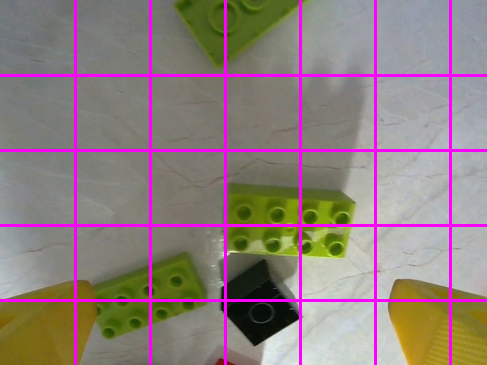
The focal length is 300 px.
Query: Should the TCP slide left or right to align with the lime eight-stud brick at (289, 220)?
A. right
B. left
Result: A
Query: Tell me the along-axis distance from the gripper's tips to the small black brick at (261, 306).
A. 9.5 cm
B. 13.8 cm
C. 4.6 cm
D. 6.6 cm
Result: C
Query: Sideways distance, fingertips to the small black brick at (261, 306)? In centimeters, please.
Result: right 1.1 cm
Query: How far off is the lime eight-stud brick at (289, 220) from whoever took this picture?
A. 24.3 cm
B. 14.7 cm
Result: B
